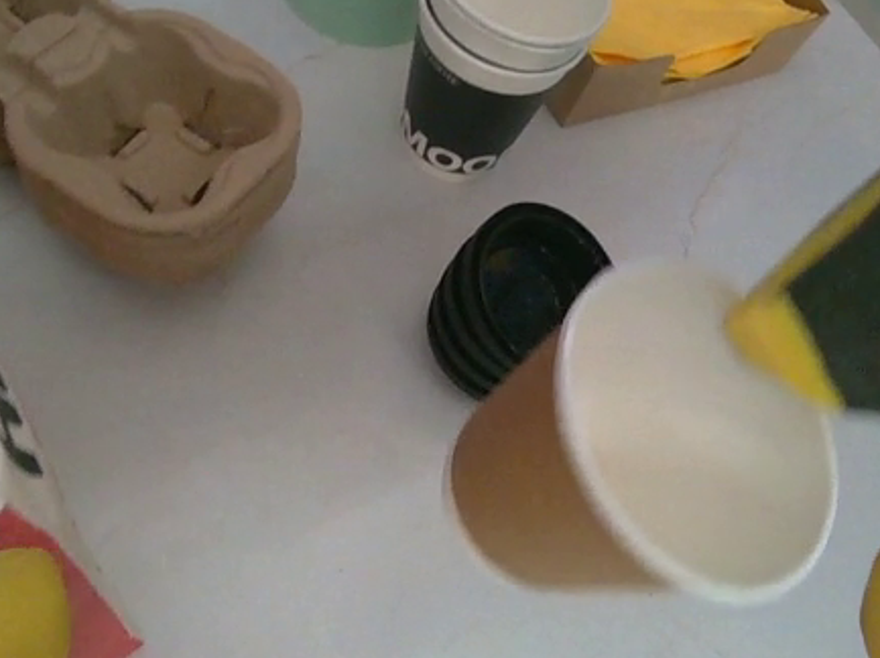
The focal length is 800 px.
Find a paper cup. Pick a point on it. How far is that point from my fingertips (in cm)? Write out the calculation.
Where the fingertips would meet: pixel (463, 588), depth ≈ 9.4 cm
Paper cup: pixel (637, 459), depth ≈ 20.1 cm
Ahead = object depth - fingertip depth = 20.1 - 9.4 = 10.7 cm
Right of the fingertips ≈ 4.5 cm
Down from the fingertips ≈ 0.8 cm
Straight-line distance = √(ahead² + right² + down²) = √(10.7² + 4.5² + 0.8²) = 11.6 cm
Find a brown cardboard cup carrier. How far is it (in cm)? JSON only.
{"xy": [149, 130], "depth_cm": 37.7}
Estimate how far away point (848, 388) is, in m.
0.195
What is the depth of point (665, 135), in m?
0.531
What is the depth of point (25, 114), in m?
0.322
